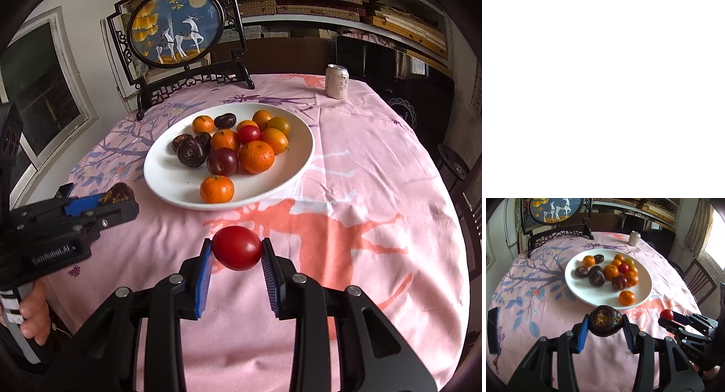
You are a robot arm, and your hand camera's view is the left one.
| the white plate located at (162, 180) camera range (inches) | 9.8 |
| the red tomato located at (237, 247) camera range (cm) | 10.7 |
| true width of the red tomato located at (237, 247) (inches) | 1.3 |
